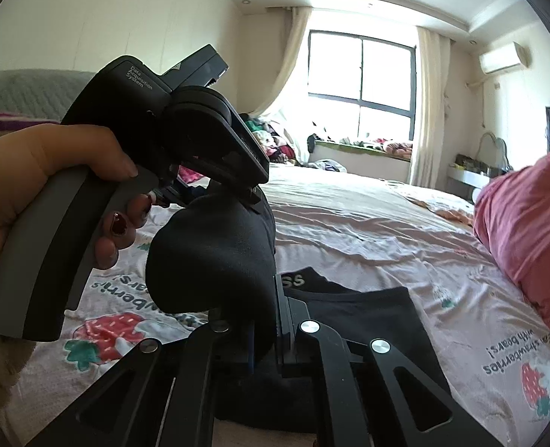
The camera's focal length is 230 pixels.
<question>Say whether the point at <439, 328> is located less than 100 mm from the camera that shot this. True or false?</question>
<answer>False.</answer>
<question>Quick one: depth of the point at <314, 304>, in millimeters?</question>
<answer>291 mm.</answer>
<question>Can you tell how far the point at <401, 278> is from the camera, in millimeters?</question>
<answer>372 mm.</answer>
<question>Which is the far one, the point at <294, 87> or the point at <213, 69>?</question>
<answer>The point at <294, 87>.</answer>
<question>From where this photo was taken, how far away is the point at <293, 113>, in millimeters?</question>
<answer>2527 mm.</answer>
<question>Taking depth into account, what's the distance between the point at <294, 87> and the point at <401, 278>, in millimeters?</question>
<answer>2603 mm.</answer>
